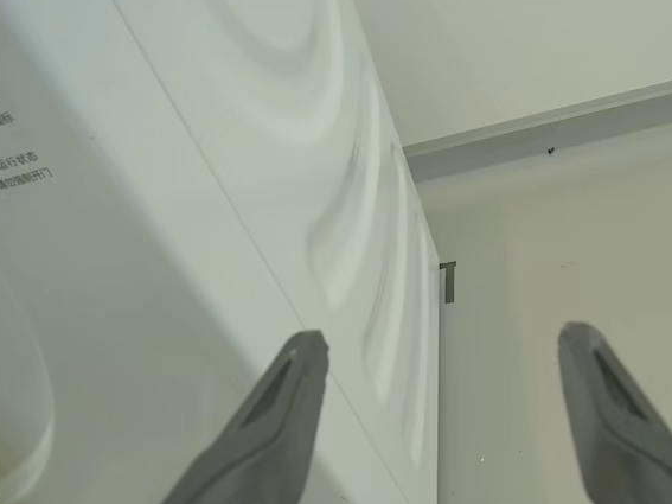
What is the distance between the camera and the point at (78, 196)? (in cm)
=> Approximately 21.6 centimeters
40 centimeters — is the point at (307, 314) closer than that to the camera?
=> Yes
the depth at the point at (138, 399)? (in cm)
=> Approximately 28.4 centimeters
What distance is the point at (199, 29) from the camera at? (in cm)
=> Approximately 27.4 centimeters
